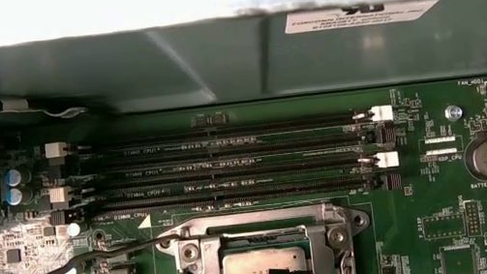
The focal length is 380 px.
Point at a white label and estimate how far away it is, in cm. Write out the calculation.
Position in the image: (366, 14)
Endpoints: (287, 23), (430, 8)
Size in the image = √((430 − 287)² + (23 − 8)²) = 144 px
Physical size ≈ 3.1 cm
Depth = focal length × physical size ÷ size in the image = 380 × 3.1 ÷ 144 = 8.2 cm
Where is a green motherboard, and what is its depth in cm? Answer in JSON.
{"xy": [443, 170], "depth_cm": 18.5}
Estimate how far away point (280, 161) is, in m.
0.184
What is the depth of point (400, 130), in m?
0.186
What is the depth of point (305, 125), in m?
0.185
